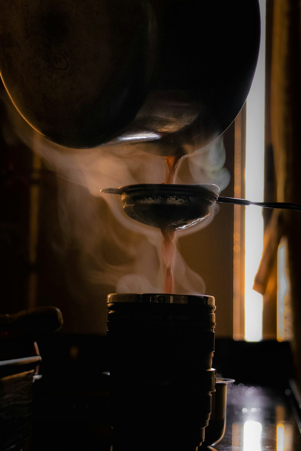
Operator: Tell me the distance from the viewpoint to the mug lid @ <161, 299>.
Robot: 530 mm
